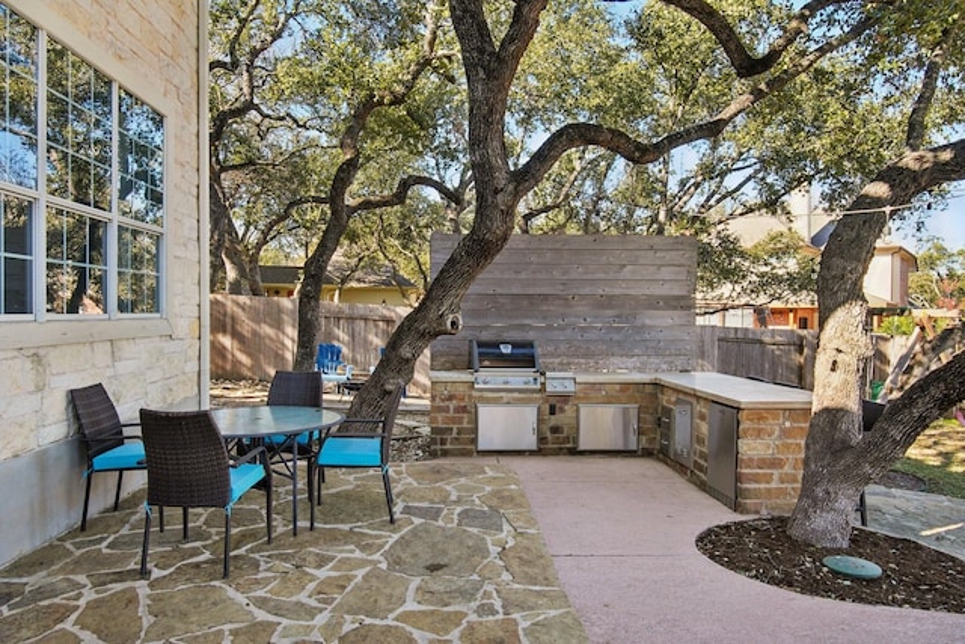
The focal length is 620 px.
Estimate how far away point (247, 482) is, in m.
3.480
